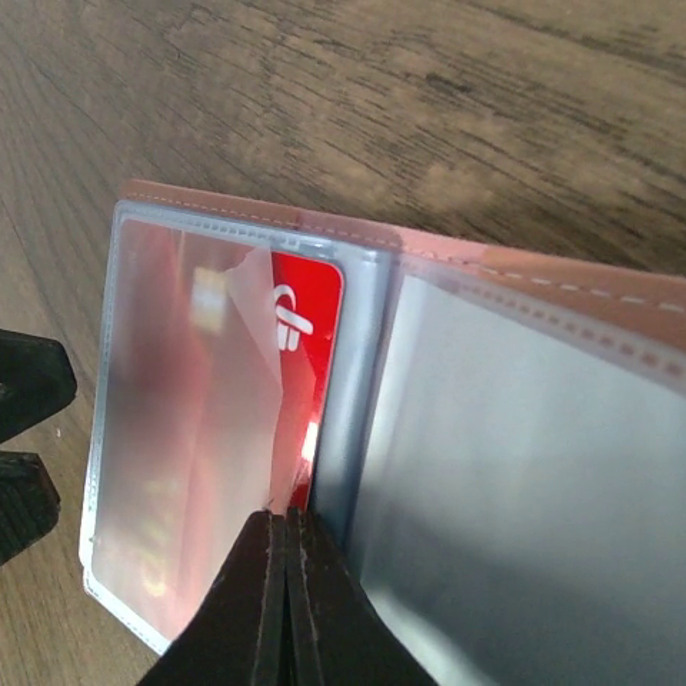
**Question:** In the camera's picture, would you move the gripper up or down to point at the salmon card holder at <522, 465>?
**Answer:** Up.

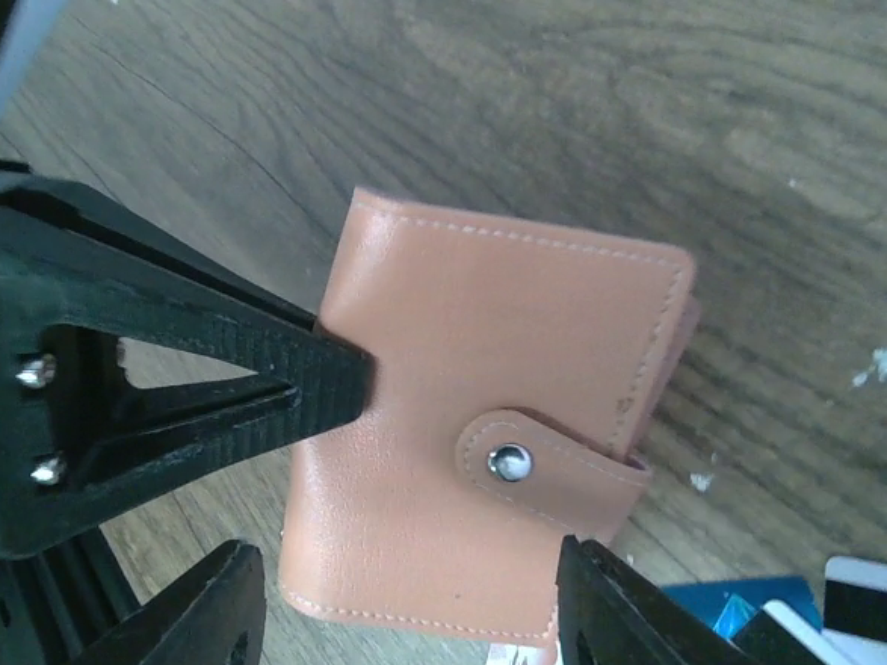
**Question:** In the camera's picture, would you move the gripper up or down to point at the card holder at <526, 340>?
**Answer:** Up.

